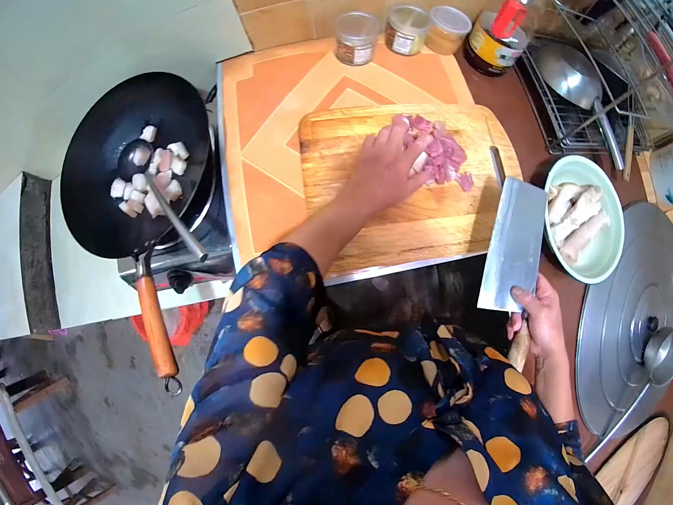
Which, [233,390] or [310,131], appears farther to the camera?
[310,131]

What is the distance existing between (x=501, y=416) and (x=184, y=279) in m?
0.564

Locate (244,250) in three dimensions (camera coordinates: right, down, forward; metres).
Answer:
(-0.153, -0.005, 0.488)

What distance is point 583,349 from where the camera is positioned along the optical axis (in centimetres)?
48.0

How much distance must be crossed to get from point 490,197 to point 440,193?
9.7cm

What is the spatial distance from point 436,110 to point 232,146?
377 mm

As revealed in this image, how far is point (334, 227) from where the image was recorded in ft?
1.162

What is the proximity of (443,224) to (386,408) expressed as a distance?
0.349 m

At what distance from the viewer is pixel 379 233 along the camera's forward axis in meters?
0.480

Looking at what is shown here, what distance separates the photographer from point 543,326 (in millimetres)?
304

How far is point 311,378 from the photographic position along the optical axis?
0.785ft

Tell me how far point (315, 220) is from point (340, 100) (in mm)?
288

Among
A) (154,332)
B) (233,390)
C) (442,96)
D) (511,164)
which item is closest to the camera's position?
(233,390)

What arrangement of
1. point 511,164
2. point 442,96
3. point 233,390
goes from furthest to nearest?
1. point 442,96
2. point 511,164
3. point 233,390

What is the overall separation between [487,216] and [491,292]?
16.8cm

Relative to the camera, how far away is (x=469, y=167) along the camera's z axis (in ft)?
1.578

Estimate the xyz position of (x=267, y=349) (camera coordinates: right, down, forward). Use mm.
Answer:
(-57, 80, 236)

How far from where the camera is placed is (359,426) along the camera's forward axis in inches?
7.03

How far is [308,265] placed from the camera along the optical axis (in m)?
0.308

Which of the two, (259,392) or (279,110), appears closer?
(259,392)

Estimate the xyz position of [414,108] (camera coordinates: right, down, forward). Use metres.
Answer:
(0.140, -0.261, 0.492)

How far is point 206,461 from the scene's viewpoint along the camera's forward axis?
0.142 m

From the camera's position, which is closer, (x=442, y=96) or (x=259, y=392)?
(x=259, y=392)
